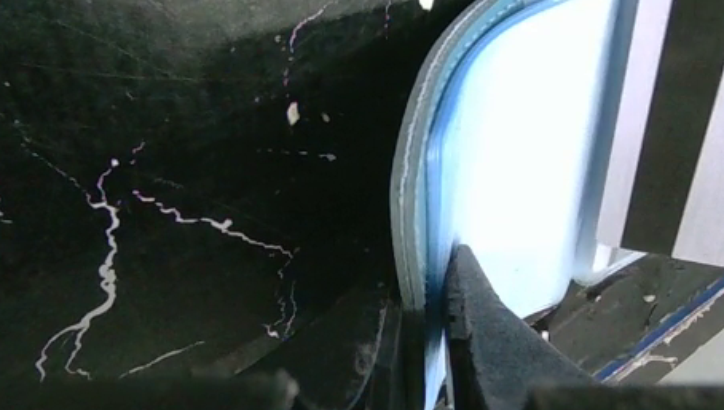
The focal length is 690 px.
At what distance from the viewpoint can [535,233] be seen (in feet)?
0.528

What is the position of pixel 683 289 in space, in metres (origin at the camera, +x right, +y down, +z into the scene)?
(0.142, 0.037, 0.292)

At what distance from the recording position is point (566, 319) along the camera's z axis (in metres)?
0.240

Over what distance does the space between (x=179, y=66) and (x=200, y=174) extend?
0.020 m

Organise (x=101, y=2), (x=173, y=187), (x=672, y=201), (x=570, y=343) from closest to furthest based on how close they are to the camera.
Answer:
1. (x=101, y=2)
2. (x=173, y=187)
3. (x=672, y=201)
4. (x=570, y=343)

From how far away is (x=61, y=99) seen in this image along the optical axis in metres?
0.092

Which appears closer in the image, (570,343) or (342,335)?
(342,335)

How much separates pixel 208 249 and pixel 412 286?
0.116 ft

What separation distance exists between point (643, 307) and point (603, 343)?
23 mm

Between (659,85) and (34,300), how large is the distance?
119mm

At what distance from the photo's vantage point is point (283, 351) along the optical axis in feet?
0.292

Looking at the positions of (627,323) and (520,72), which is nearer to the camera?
(520,72)

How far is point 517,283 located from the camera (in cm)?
16.7

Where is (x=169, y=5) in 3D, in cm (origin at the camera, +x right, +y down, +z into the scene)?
(-2.5, -2.6, 9.2)

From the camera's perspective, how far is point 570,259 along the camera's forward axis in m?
0.176

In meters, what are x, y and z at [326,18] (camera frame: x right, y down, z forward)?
(-0.005, -0.029, 0.106)

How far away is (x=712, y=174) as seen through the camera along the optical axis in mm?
144

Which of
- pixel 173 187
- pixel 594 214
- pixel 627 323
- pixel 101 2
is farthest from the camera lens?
pixel 627 323

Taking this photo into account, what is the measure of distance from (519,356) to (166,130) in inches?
2.33

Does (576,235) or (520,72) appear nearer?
(520,72)

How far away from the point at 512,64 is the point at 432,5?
0.021 m

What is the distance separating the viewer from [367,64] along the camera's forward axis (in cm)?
11.6

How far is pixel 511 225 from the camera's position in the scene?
0.506 ft
